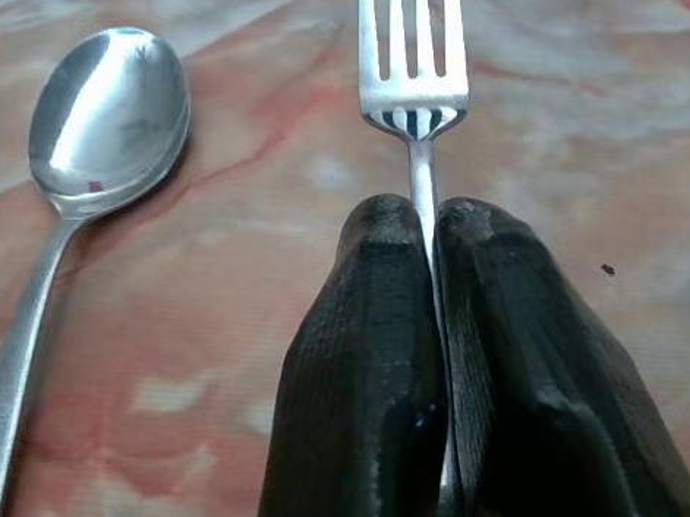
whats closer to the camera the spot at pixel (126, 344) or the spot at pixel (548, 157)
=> The spot at pixel (126, 344).
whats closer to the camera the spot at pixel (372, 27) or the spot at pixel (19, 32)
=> The spot at pixel (372, 27).
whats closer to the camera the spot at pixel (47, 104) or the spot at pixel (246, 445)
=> The spot at pixel (246, 445).
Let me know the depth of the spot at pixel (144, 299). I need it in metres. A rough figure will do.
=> 0.12 m.
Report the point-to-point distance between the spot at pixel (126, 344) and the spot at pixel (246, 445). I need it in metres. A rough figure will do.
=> 0.03 m.
